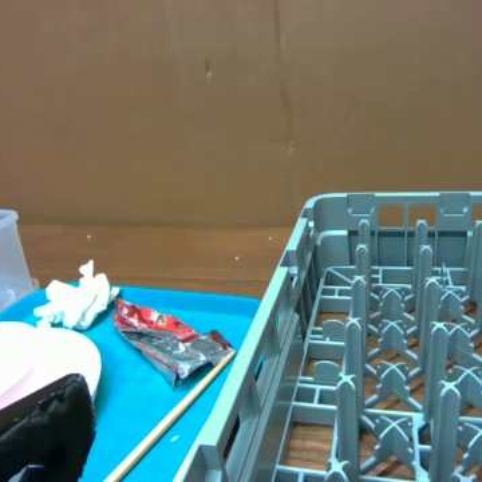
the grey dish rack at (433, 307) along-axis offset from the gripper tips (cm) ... 19.5
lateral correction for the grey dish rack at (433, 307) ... right
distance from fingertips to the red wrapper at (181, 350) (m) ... 0.299
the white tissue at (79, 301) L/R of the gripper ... left
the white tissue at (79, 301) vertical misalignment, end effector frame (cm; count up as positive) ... -17.4
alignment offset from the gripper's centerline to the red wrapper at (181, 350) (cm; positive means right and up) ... [-10.1, -16.9]
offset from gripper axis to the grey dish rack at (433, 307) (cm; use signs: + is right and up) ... [9.7, -10.5]
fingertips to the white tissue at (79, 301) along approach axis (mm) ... 307
